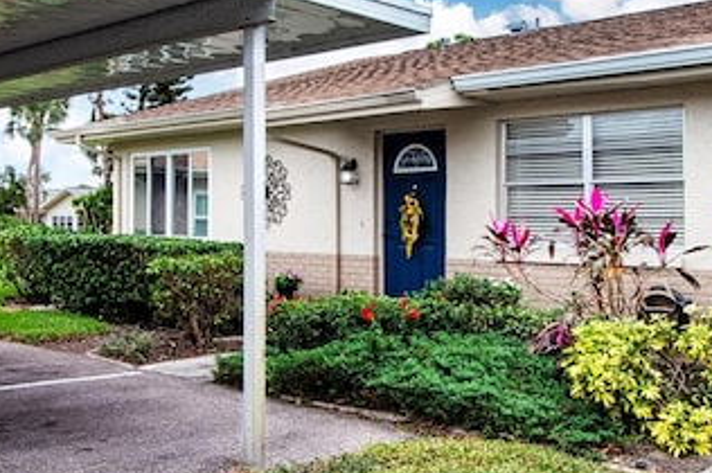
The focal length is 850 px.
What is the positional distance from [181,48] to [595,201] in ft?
12.1

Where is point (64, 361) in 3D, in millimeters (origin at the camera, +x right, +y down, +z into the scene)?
(-3184, 1362, 9390)

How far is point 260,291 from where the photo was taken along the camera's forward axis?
5310 mm

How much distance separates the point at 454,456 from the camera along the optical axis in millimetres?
5373

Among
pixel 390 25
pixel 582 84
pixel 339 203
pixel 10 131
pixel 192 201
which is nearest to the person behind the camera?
pixel 390 25

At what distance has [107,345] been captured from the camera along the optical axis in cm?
984

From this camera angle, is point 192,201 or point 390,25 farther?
point 192,201

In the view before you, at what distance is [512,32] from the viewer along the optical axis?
1390cm

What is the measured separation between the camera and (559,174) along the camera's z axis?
9516mm

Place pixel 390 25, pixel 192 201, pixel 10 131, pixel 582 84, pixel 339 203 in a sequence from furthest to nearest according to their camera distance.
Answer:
pixel 10 131 → pixel 192 201 → pixel 339 203 → pixel 582 84 → pixel 390 25

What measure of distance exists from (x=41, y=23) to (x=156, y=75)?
2026 mm

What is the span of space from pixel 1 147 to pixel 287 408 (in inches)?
1418

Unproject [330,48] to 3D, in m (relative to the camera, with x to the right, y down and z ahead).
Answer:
(-0.21, -1.52, 6.82)

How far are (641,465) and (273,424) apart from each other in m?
2.67

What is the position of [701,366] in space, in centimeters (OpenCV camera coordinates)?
(252, 94, 613)

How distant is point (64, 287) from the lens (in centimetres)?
1327

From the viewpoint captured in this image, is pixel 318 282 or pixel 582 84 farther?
pixel 318 282

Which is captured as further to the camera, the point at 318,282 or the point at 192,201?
the point at 192,201

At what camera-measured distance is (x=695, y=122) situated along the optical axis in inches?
332

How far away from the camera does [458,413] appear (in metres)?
6.26

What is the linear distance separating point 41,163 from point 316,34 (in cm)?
3442

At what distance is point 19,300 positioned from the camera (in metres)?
14.5

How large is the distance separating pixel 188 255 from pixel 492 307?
4.29m
